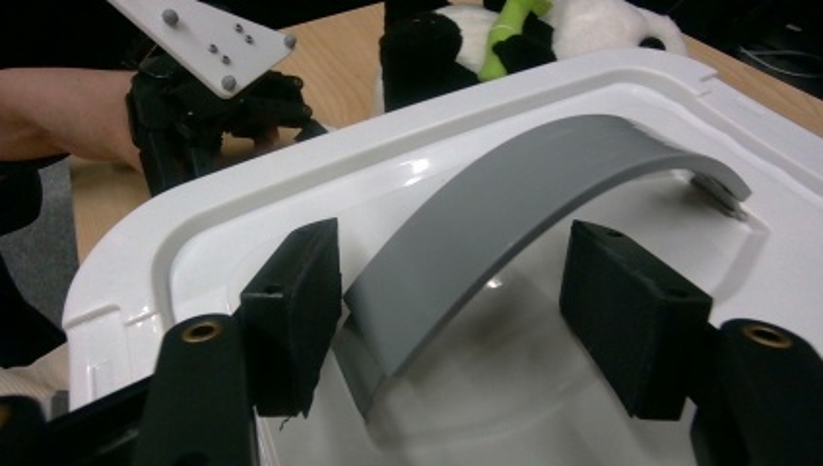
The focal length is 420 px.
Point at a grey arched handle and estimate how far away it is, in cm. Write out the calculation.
Location: (569, 160)
Endpoints: (350, 320), (679, 150)
Span in pixels = sqrt((679 - 350)^2 + (320 - 150)^2) = 370 px
Actual span ≈ 8.1 cm
Depth = focal length * actual span / span in pixels = 420 * 8.1 / 370 = 9.2 cm
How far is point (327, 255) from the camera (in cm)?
8.7
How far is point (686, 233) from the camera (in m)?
0.13
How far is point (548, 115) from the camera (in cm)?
17.4
